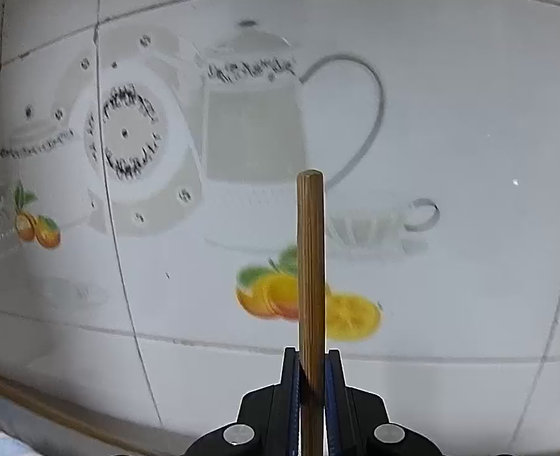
Point <527, 238> is how far from the camera? (Unit: mm)

210

please estimate depth for point <264, 312>
(Unit: mm)

268

What's the depth to point <337, 258>? (Unit: mm)

244

Point <80, 425> is how far from the camera? (Unit: mm)

332

Can you tell how far point <164, 160> is from the camera? (Unit: mm)

252

depth of point <484, 289>
(Unit: mm)

226

Tell me the distance between the camera and point <232, 332>. (Unit: mm)

279

I'm wondering how far point <80, 425> is from point <484, 289>. (Unit: mm)

405

